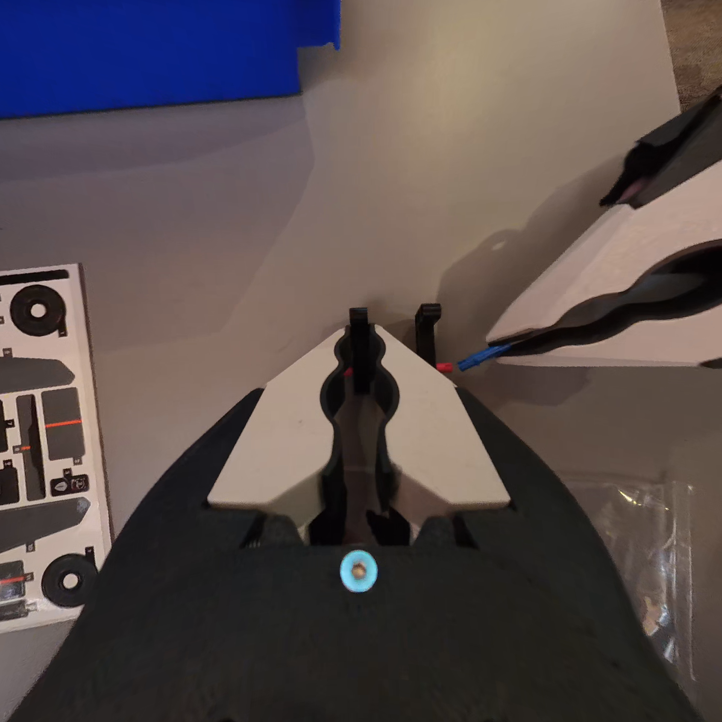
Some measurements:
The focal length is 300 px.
1. What is the depth value of point [469, 226]? Answer in centimetres. Leave out the unit.
16.2
2. what is distance of point [712, 175] to the camera
Answer in centimetres. Leave out the unit.
8.5
3. Of point [159, 45] and point [47, 331], which lies nearer to the camera?
point [159, 45]
4. Answer this for the image: point [463, 241] closer to the camera than point [717, 111]? Reply YES or NO.
NO
5. What's the distance from my viewpoint to point [721, 99]? Answer in centimetres. Leave out the unit.
8.8
6. How far are point [469, 226] and point [717, 111] from each other? Answer in centimetres. Leave out the unit.
8.8
